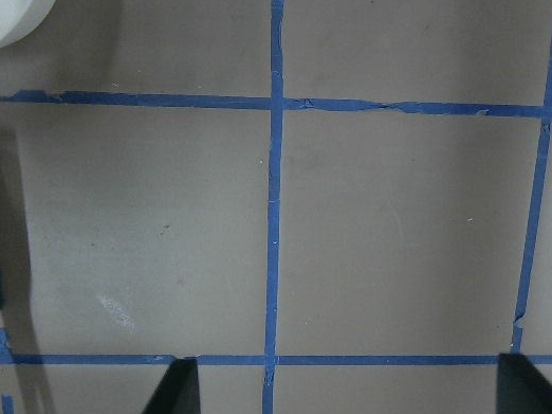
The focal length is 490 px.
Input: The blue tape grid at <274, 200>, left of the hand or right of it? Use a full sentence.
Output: Aligning the TCP with the blue tape grid at <274, 200> requires a shift to the left.
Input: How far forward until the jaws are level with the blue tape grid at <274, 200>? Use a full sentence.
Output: The axial distance from the jaws to the blue tape grid at <274, 200> is 27.6cm.
